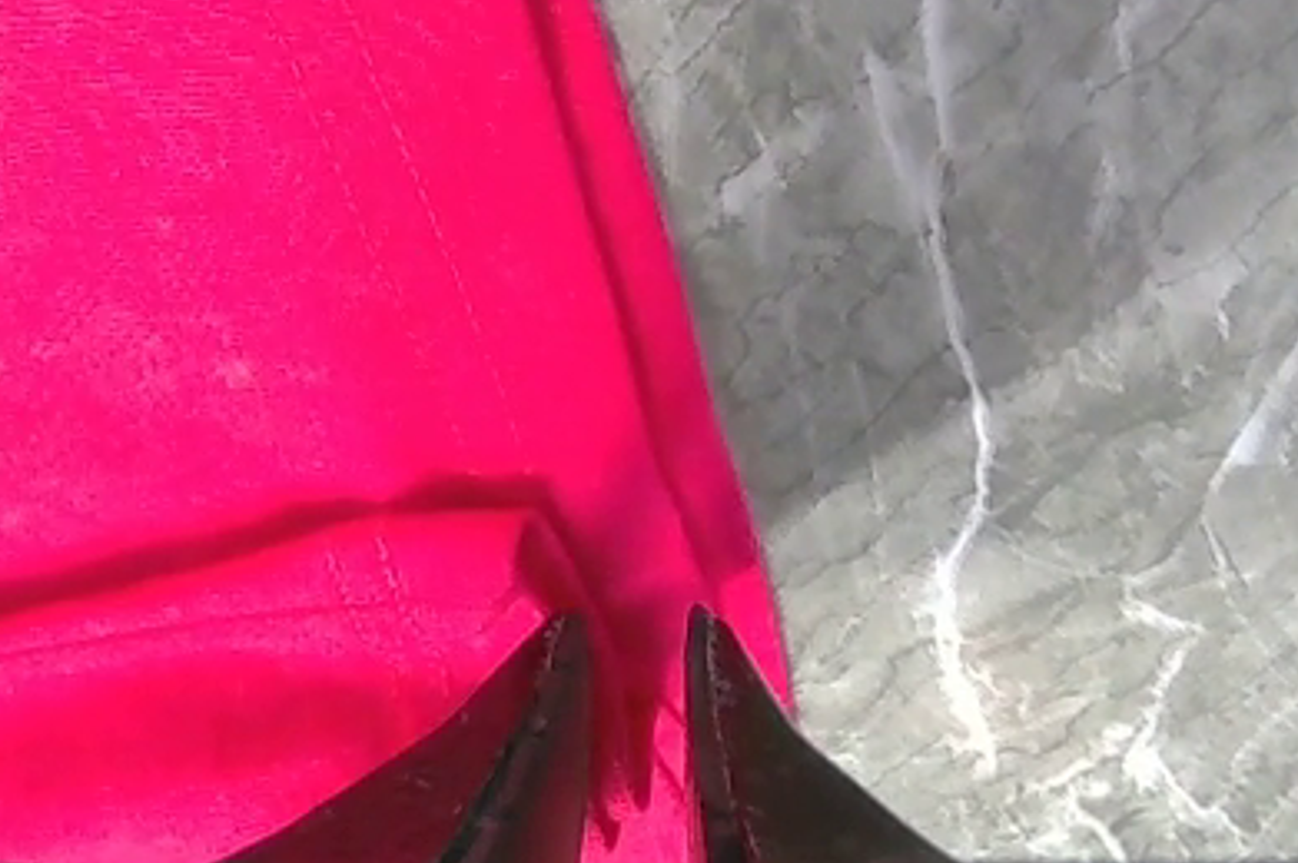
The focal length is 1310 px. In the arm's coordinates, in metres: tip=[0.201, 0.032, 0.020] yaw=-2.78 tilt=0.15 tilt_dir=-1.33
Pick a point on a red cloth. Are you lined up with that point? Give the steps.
Red cloth: pixel (141, 330)
Going straight down, the gripper lands at: (635, 594)
Offset right in the image ≈ -0.048 m
Offset up in the image ≈ 0.039 m
Image right, in the arm's axes = (cos(yaw), sin(yaw)) = (cos(-2.78), sin(-2.78)) = (-0.935, -0.354)
Image up, in the arm's axes = (-sin(yaw), cos(yaw)) = (0.354, -0.935)
Move = offset right · image right + offset up · image up = -0.048 · (-0.935, -0.354) + 0.039 · (0.354, -0.935) = (0.059, -0.019) m
Goal = tip + move = (0.201, 0.032) + (0.059, -0.019) = (0.260, 0.013) m
Distance to move = √(0.059² + (-0.019)²) = 0.062 m
Lined up (within 0.02 m)? 0.062 ≥ 0.02, so no
